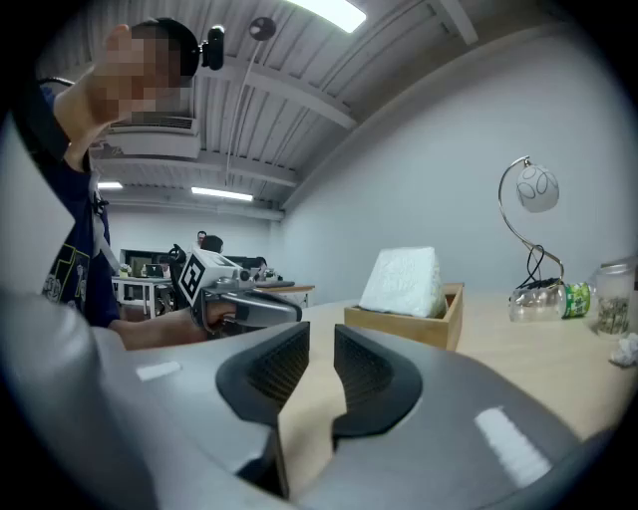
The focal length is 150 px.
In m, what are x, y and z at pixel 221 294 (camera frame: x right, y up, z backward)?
(-0.116, -0.049, -0.155)

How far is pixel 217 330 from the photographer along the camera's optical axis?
156mm

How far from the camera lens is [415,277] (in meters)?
0.143

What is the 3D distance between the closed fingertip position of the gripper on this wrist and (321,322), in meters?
0.372

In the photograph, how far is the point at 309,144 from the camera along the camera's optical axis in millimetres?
2243

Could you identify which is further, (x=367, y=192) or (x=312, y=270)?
(x=312, y=270)

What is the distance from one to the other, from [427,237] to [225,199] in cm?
412.5

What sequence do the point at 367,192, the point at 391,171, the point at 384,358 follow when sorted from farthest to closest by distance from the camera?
1. the point at 367,192
2. the point at 391,171
3. the point at 384,358

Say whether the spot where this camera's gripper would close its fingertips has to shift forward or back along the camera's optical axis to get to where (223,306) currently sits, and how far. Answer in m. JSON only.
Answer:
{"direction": "forward", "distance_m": 0.052}

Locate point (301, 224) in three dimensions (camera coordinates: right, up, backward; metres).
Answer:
(-0.379, 0.563, -2.923)

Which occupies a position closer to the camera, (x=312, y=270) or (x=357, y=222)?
(x=357, y=222)

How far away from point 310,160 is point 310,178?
0.327 metres

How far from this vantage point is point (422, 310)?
0.382 ft

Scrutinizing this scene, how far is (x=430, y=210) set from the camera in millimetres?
1033

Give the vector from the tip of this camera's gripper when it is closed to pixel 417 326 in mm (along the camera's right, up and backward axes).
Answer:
(92, -12, -6)

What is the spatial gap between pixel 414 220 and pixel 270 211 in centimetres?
352.4

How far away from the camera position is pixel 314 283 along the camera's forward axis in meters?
2.496

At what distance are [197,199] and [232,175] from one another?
117.4cm

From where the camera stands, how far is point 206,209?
123.72 inches

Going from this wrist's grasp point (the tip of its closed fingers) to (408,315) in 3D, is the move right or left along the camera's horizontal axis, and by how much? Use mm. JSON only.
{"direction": "right", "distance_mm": 89}

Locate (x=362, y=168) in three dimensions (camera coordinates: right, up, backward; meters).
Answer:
(0.493, 1.002, -1.619)

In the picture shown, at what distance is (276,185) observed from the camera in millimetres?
3389

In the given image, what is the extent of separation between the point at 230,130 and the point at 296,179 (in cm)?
154.8

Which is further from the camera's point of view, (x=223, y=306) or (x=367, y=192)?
(x=367, y=192)

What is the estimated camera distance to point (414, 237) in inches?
45.68

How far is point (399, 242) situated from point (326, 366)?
4.334 feet

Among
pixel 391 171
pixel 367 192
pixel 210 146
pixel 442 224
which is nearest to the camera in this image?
pixel 442 224
